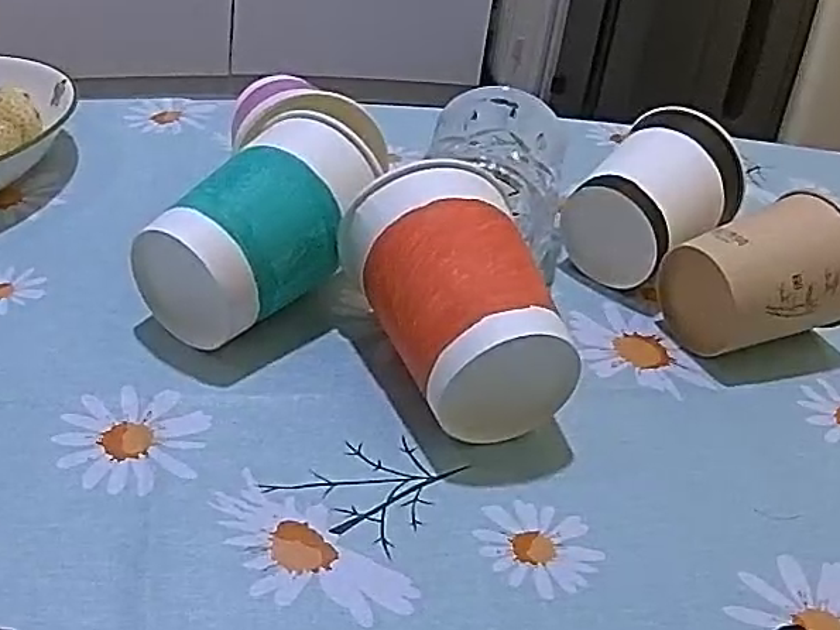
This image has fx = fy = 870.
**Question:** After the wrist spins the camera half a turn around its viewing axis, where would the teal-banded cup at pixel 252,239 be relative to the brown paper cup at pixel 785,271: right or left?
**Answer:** right

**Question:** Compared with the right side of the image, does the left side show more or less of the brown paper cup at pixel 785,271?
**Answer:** less

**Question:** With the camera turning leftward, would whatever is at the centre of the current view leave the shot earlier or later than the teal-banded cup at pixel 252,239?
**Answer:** earlier

